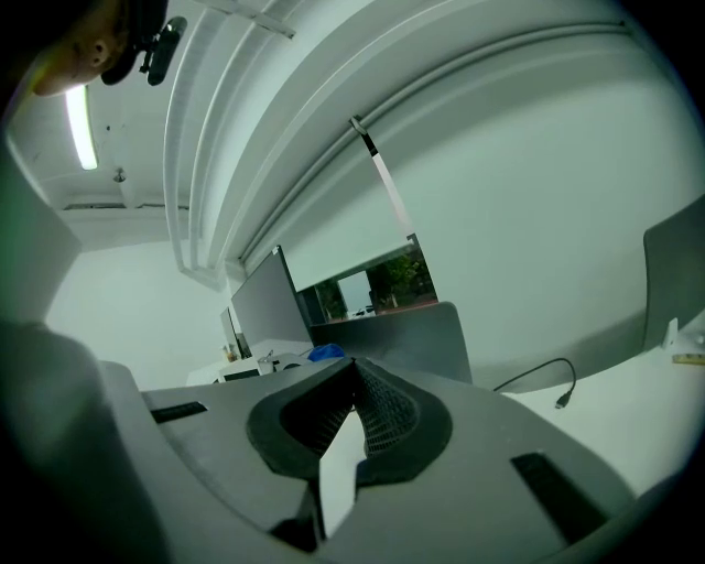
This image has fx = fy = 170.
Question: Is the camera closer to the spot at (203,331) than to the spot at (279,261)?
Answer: No

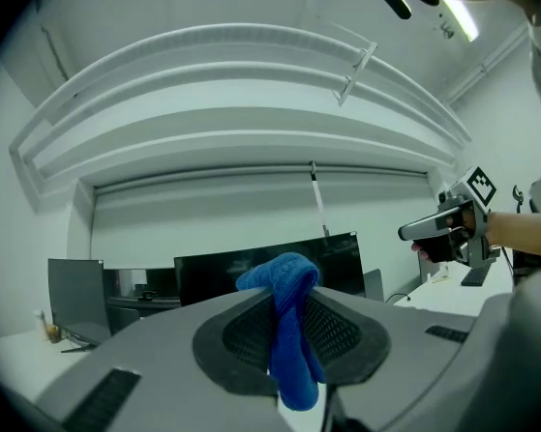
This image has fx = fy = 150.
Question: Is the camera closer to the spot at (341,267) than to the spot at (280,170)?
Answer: Yes

